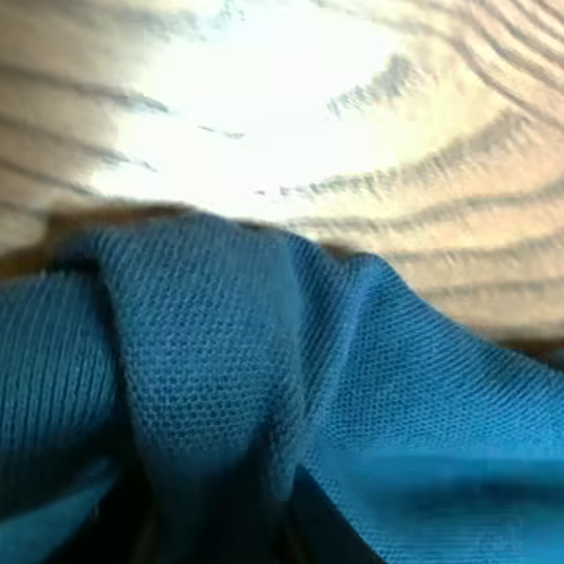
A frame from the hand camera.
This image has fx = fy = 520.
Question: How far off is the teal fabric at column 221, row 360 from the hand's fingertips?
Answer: 2.8 centimetres.

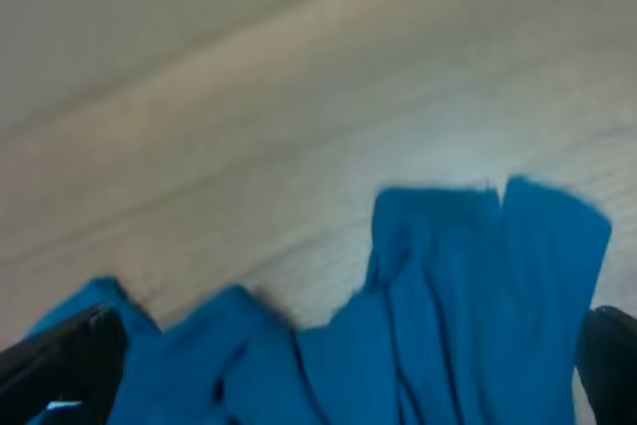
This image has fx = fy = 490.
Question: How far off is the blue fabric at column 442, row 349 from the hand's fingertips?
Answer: 29.1 centimetres.

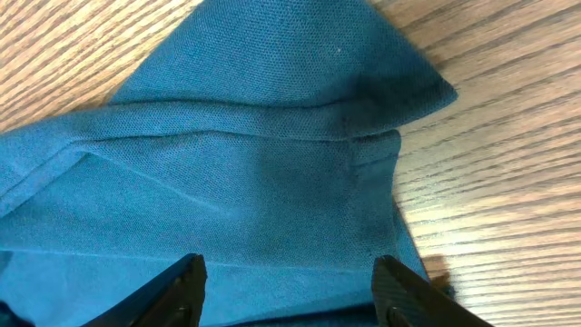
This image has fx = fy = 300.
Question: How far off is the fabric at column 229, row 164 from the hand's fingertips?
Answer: 6.9 centimetres.

